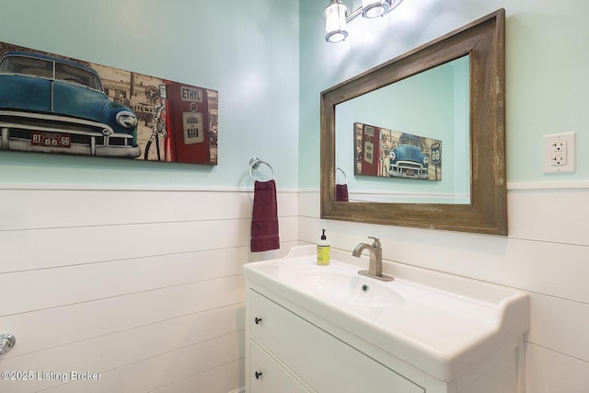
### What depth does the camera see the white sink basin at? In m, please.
1.07 m

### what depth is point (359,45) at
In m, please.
1.53 m

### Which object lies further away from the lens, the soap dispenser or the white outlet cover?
the soap dispenser

